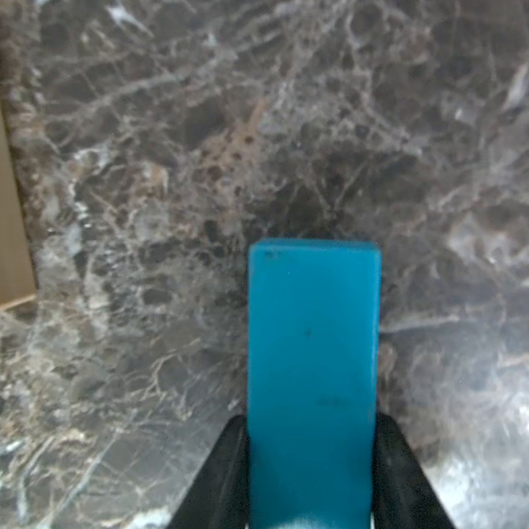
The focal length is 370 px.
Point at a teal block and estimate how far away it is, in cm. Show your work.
Location: (311, 281)
Endpoints: (248, 388), (375, 389)
Size in pixels = √((375 - 248)² + (389 - 388)²) = 127 px
Real size ≈ 2.9 cm
Depth = focal length × real size / size in pixels = 370 × 2.9 / 127 = 8.4 cm
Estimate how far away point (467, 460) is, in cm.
9.7
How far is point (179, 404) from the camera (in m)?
0.10
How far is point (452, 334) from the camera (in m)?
0.10
